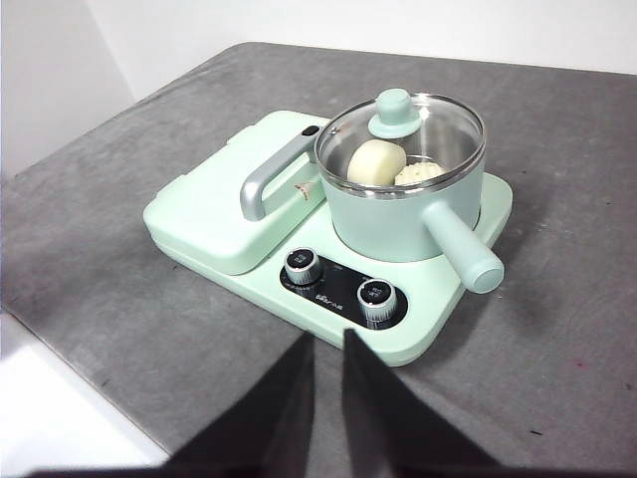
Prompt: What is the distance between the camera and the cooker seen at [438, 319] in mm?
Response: Roughly 374 millimeters.

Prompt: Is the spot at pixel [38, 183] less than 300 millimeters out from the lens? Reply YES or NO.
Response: NO.

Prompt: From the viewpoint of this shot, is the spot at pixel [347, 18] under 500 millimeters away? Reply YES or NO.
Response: NO.

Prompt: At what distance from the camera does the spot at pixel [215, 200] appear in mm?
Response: Roughly 495 millimeters.

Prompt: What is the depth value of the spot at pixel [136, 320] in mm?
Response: Roughly 510 millimeters.

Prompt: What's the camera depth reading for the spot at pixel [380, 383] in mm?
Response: Roughly 90 millimeters.

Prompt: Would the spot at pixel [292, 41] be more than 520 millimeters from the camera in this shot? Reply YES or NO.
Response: YES.

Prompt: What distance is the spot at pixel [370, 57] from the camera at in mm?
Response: Roughly 906 millimeters.

